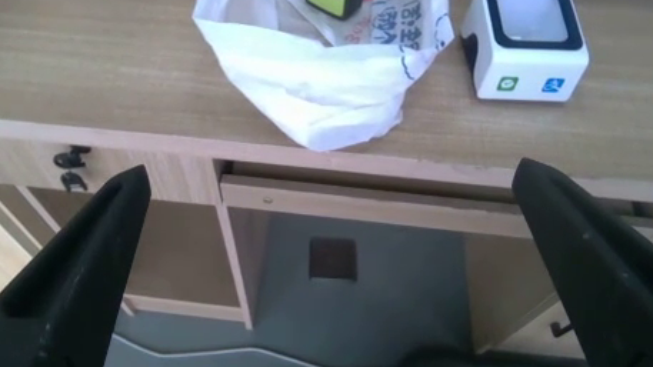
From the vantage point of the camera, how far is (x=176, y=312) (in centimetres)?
103.6

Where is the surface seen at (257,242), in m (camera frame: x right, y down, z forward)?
(-0.143, 0.123, 0.967)

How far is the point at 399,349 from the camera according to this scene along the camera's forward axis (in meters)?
1.060

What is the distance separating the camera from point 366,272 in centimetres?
115.4

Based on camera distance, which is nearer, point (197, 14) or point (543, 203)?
point (543, 203)

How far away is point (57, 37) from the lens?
0.507 meters

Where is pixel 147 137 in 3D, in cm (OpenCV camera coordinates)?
(-17.3, -4.4, 44.2)

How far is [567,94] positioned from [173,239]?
32.01 inches

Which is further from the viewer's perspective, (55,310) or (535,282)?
(535,282)

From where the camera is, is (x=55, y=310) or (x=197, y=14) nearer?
(x=55, y=310)

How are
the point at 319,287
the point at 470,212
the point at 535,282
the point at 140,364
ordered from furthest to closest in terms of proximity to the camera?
the point at 319,287 > the point at 140,364 > the point at 535,282 > the point at 470,212

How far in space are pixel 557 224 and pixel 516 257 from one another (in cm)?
86.4

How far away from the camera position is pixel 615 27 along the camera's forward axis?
0.593m

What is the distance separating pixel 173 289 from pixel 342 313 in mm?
389

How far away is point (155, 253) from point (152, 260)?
0.056 ft

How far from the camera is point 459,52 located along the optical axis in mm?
542

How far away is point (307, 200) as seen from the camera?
0.553 m

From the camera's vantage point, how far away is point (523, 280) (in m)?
0.865

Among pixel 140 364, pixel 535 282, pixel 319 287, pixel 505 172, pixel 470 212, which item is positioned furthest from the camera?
pixel 319 287

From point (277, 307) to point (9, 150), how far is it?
71.9cm

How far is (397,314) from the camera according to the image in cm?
110.2

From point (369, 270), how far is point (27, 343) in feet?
3.647

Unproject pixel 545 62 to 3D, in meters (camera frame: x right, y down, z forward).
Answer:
(0.206, -0.115, 0.468)
